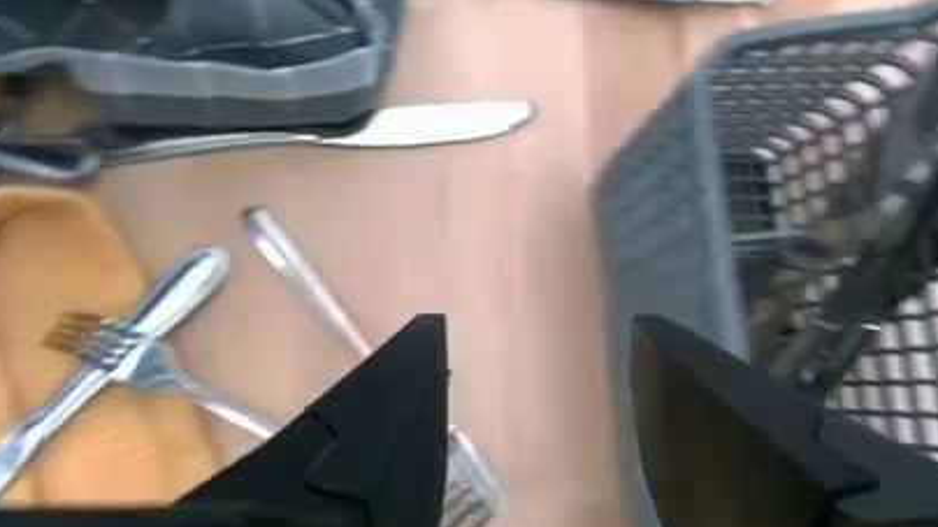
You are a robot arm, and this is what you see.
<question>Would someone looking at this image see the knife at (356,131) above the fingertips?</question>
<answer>Yes</answer>
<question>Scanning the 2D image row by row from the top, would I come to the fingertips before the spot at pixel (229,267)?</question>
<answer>No</answer>
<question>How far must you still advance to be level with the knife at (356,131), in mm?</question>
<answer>About 250 mm</answer>
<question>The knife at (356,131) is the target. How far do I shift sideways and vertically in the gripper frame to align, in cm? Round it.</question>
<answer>Left 6 cm, down 3 cm</answer>
